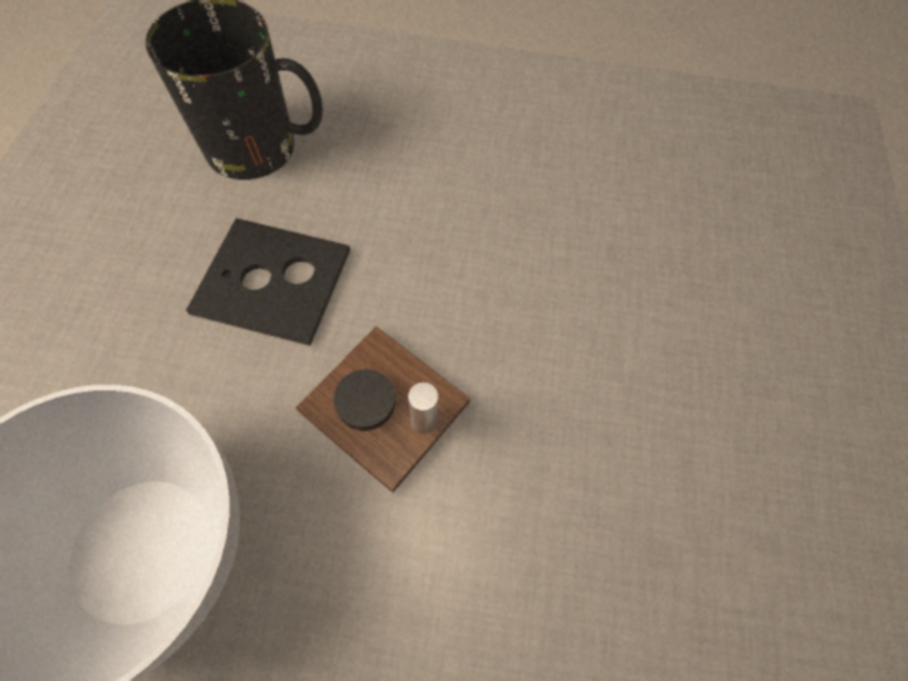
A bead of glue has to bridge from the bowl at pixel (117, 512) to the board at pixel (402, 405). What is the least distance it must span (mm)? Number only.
73
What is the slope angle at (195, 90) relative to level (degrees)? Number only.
88
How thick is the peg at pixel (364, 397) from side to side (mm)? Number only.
47
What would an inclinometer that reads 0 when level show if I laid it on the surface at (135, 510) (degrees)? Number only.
0
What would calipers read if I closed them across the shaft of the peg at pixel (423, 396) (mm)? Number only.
20
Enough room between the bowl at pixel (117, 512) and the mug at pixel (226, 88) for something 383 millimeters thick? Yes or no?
No
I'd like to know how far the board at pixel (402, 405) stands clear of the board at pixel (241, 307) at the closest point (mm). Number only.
34
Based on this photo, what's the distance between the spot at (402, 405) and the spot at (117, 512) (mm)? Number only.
220
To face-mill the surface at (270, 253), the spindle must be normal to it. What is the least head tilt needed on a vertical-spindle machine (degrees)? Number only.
0
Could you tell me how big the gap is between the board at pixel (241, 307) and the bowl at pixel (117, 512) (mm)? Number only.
112
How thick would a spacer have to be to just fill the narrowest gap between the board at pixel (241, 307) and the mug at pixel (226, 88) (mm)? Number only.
51
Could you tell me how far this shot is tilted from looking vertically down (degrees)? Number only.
26
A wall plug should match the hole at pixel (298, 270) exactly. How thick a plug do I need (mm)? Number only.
28
